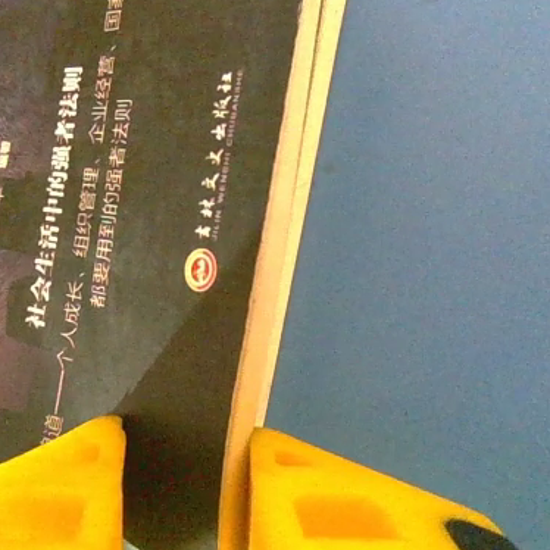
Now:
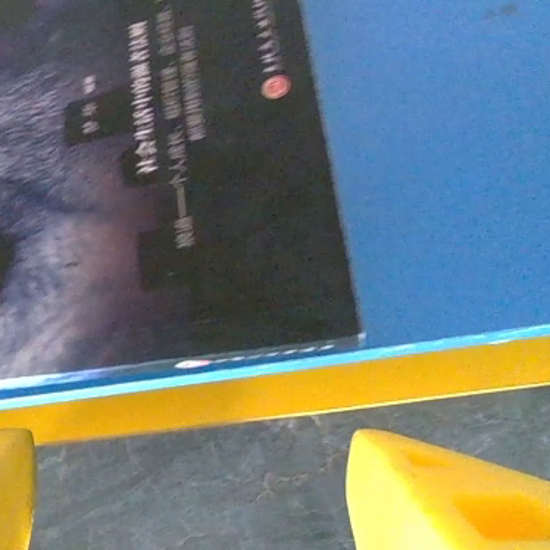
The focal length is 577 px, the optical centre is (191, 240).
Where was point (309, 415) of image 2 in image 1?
hidden
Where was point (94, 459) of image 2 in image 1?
hidden
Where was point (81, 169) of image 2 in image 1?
out of view
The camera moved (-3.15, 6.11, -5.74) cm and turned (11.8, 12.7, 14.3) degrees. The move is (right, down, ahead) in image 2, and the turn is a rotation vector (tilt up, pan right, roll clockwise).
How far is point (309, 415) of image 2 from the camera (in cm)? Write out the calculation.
In image 1: hidden, so can't triangulate
Estimated depth ≈ 27.6 cm
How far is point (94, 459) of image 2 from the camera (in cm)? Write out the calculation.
In image 1: hidden, so can't triangulate
Estimated depth ≈ 29.6 cm
